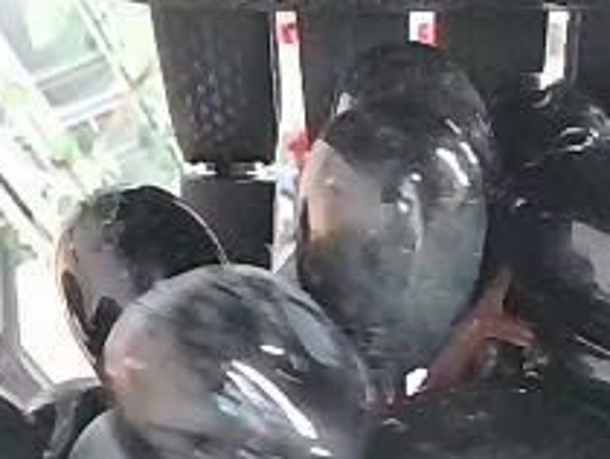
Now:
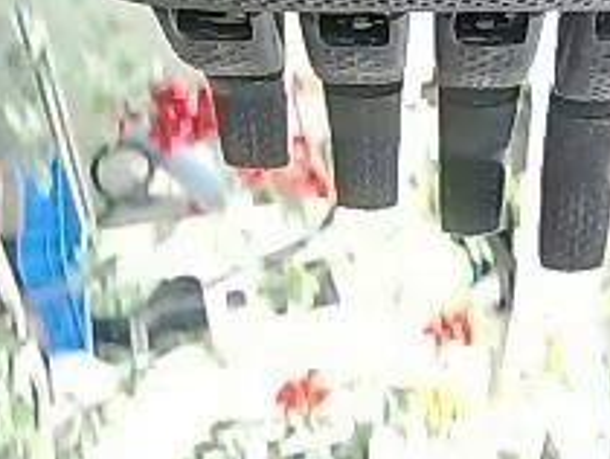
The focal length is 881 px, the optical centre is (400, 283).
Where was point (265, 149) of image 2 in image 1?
moved
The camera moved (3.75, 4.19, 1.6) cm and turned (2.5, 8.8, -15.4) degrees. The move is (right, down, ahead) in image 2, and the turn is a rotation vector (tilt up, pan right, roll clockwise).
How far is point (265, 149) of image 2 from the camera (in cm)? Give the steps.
In image 1: it moved, so can't triangulate
Depth by eye ≈ 17.5 cm
